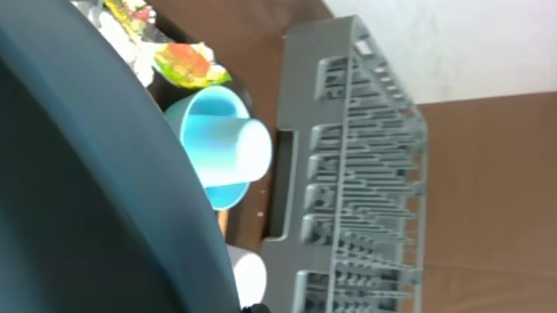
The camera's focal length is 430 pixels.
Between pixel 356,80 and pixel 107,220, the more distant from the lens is pixel 356,80.
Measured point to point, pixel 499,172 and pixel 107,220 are one hundred eight centimetres apart.
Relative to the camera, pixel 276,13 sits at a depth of sixty-three centimetres.
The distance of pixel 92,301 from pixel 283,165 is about forty-eight centimetres.
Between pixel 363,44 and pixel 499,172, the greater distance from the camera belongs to pixel 499,172.
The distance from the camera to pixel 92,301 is eleven centimetres.
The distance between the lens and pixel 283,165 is fifty-nine centimetres.
